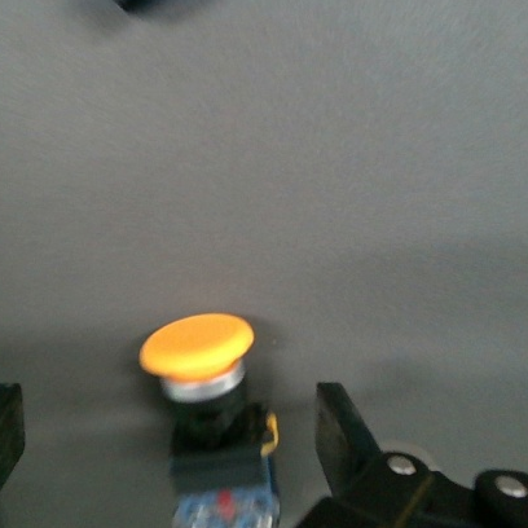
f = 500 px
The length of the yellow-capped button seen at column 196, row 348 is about 0.040m.
